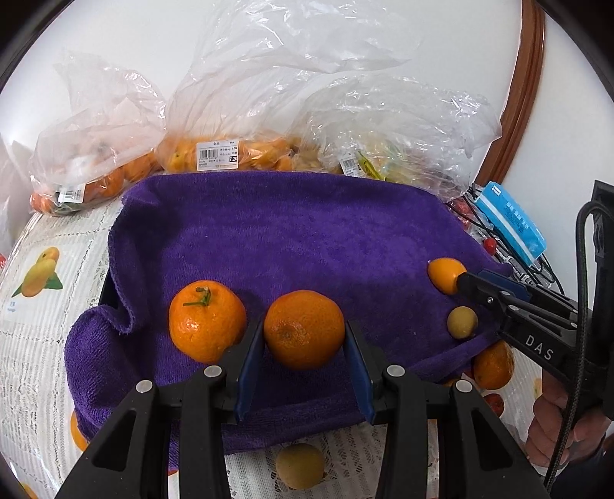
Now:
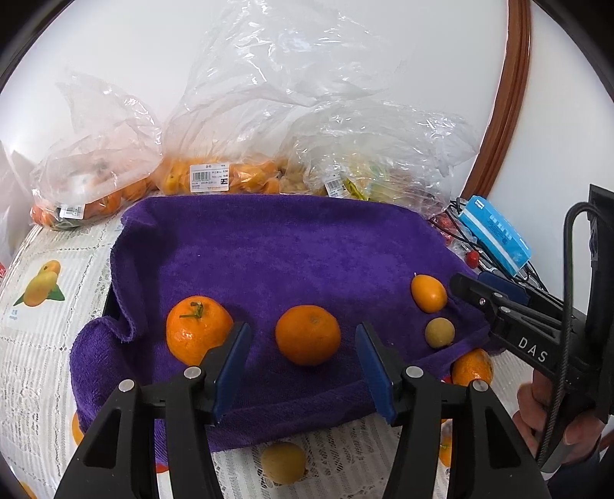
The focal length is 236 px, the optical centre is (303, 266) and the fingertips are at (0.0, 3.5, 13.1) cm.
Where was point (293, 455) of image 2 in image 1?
[310, 459]
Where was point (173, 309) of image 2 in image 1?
[177, 296]
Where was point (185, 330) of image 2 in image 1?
[190, 320]
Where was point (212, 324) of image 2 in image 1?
[221, 313]
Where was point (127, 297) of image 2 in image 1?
[127, 283]
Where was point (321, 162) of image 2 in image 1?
[337, 140]
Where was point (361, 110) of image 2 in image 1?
[379, 86]
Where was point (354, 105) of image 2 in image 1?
[372, 80]
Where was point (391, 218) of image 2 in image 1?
[409, 200]
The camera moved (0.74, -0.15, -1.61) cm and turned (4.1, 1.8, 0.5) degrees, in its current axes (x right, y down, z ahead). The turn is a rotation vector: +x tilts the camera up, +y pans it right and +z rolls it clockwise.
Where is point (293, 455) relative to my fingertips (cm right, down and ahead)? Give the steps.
Same point in image 1: (310, 459)
Lens distortion: significant, but it mostly cancels in the depth
With the camera's turn undone = (310, 459) rotated by (-4.1, -1.8, -0.5) degrees = (305, 489)
Parallax in y = 489 − 455 = 34 px
Pixels from centre = 489 − 266 = 223 px
Depth = (focal length × move down − pixels from centre × move ahead) / parallax = (236 × (-0.15) − 223 × (-1.61)) / 34 = (-35.4 − (-359.03)) / 34 = 323.63 / 34 = 9.5 cm
Right of the camera ≈ -0.5 cm
Down from the camera ≈ 10.0 cm
Offset = (right, down, depth) − fingertips = (-0.5, 10.0, 9.5) − (0.0, 3.5, 13.1) = (-0.5, 6.5, -3.6) cm
Would closing now pinch that exact spot? no
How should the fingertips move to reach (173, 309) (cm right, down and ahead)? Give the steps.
Same point in image 1: (177, 296)
Lens distortion: too large to triangulate
Estimated depth ≈ 12.1 cm
Right of the camera ≈ -7.5 cm
Down from the camera ≈ 2.5 cm
Offset = (right, down, depth) − fingertips = (-7.5, 2.5, 12.1) − (0.0, 3.5, 13.1) = (-7.5, -1.0, -1.0) cm
Would closing now pinch that exact spot? no
